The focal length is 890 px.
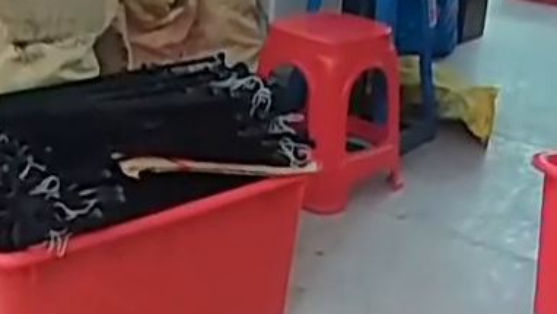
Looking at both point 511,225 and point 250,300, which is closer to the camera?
point 250,300

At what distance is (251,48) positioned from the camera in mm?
2878

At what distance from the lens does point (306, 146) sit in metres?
1.819

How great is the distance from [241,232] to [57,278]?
40.1 cm

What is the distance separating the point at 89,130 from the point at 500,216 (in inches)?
52.09

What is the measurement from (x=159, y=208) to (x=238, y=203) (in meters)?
0.159

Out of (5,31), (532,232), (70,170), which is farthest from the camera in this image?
(532,232)

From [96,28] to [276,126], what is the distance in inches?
24.29

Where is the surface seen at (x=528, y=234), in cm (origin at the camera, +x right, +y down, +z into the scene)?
(68.6, 21.2, 242.1)

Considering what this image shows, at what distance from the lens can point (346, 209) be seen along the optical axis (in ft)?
8.206

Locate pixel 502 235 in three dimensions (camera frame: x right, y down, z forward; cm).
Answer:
(61.6, 21.6, 243.1)

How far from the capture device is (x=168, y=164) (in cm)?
165.6

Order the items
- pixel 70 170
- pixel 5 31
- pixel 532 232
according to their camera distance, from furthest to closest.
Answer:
pixel 532 232, pixel 5 31, pixel 70 170

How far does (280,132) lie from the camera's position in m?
1.818

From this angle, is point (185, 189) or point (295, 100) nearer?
point (185, 189)

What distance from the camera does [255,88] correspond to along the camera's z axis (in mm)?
1814

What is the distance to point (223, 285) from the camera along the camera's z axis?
5.924 feet

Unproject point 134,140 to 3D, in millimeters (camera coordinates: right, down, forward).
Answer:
(-264, -29, 1652)

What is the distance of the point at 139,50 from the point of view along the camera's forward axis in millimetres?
2489

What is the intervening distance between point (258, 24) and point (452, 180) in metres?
0.776

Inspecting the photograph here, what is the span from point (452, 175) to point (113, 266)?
147.2 cm

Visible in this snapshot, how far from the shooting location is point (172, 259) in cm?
166.7

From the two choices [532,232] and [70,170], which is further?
[532,232]
